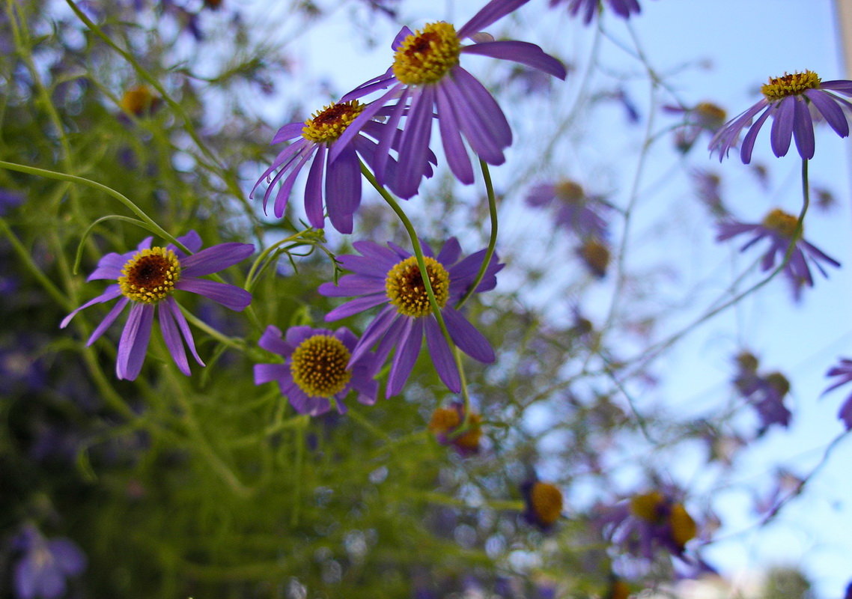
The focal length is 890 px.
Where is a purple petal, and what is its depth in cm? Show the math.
Pixel: (519, 55)
Opposite edges: (465, 46), (564, 67)
Size in pixels = sqrt((564 - 465)**2 + (67 - 46)**2) = 101 px
True size ~ 1.2 cm
Distance = focal length * true size / size in pixels = 890 * 1.2 / 101 = 10.6 cm
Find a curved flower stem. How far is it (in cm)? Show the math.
Pixel: (421, 269)
Opposite edges: (362, 162), (469, 400)
Size in pixels = sqrt((469 - 362)**2 + (400 - 162)**2) = 261 px
True size ~ 3.0 cm
Distance = focal length * true size / size in pixels = 890 * 3.0 / 261 = 10.2 cm
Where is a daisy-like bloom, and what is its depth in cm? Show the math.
Pixel: (156, 297)
Opposite edges: (87, 344), (251, 245)
Size in pixels = sqrt((251 - 87)**2 + (344 - 245)**2) = 192 px
True size ~ 2.7 cm
Distance = focal length * true size / size in pixels = 890 * 2.7 / 192 = 12.5 cm
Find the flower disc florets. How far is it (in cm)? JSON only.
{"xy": [427, 55], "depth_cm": 11.2}
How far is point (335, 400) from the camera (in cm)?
13.5
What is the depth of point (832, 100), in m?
0.129
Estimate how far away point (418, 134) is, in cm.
10.6
